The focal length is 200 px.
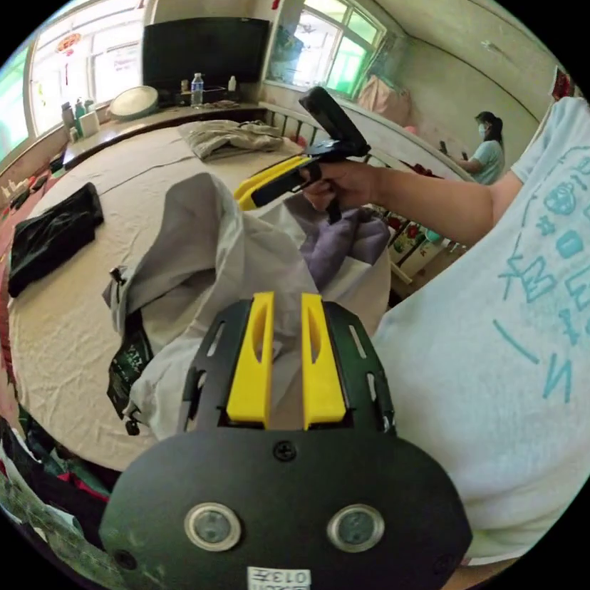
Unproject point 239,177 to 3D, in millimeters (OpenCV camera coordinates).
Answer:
(-179, -381, 568)

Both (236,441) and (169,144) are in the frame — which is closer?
(236,441)

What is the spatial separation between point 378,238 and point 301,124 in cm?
119.4

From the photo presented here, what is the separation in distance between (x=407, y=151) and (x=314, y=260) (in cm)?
102.3

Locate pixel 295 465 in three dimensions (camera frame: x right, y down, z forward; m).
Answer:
(0.000, 0.045, 0.042)

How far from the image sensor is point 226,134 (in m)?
0.600

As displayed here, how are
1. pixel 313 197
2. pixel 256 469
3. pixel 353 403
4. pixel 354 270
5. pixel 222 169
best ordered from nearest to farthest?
pixel 256 469
pixel 353 403
pixel 313 197
pixel 354 270
pixel 222 169

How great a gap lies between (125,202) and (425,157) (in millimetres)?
1333

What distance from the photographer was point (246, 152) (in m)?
0.666

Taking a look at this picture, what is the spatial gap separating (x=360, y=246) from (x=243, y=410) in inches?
17.64

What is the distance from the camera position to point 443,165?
75.3 centimetres

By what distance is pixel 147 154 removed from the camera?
1.828 ft

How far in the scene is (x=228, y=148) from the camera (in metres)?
0.619

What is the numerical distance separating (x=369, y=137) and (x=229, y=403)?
1345mm

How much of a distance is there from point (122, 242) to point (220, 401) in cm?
50.5

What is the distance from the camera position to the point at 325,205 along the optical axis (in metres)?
0.279

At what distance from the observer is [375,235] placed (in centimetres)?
46.3

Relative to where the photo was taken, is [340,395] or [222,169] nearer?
[340,395]

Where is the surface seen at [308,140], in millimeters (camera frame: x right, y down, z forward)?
(97, -1052, 1132)

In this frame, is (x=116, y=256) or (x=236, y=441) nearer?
(x=236, y=441)

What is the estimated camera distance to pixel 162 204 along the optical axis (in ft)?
1.438

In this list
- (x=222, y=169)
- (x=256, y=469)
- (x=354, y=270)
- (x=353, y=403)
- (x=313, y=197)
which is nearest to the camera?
(x=256, y=469)

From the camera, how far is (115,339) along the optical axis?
26.2 centimetres
